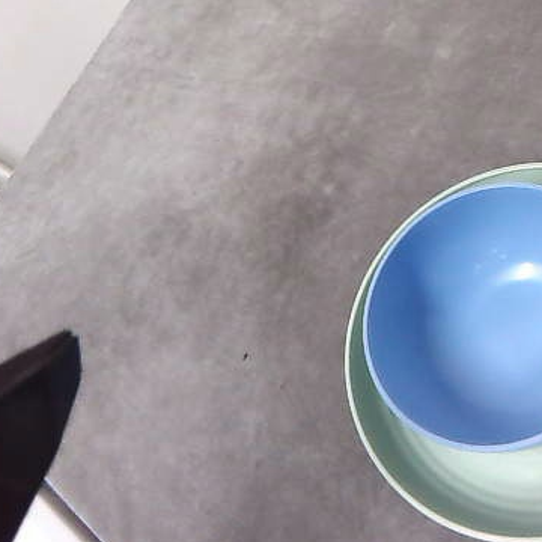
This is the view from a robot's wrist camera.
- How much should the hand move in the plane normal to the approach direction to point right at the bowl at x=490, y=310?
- Aligning the claw with the bowl at x=490, y=310 in the gripper frame takes 0.093 m right and 0.135 m down.
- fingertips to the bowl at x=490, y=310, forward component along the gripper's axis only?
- The axial distance from the jaws to the bowl at x=490, y=310 is 0.234 m.
